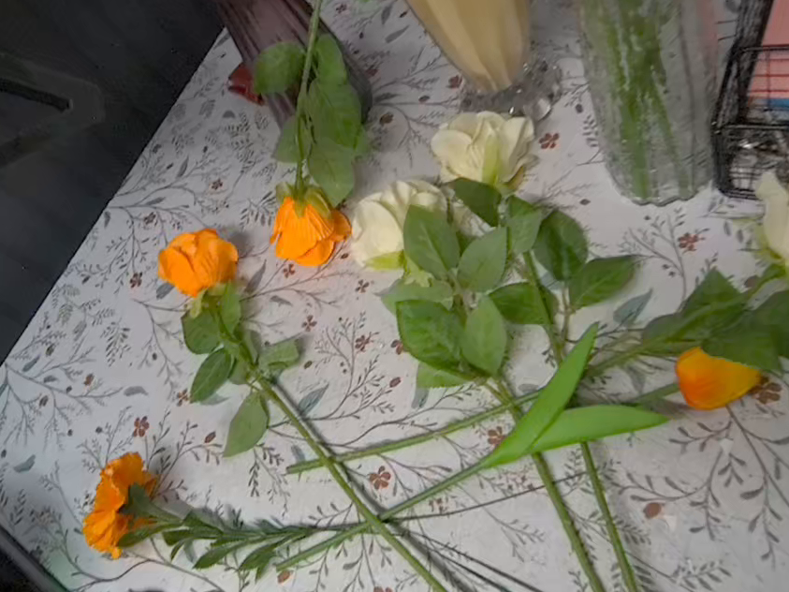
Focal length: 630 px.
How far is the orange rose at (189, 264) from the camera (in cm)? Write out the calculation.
Physical span ≈ 6.6 cm
Endpoints: (163, 277), (232, 245)
Apparent span = √((232 - 163)² + (277 - 245)²) = 76 px
Depth = focal length · physical span / apparent span = 630 · 6.6 / 76 = 54.7 cm
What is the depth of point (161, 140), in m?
0.773
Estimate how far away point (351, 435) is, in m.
0.473
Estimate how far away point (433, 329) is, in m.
0.456
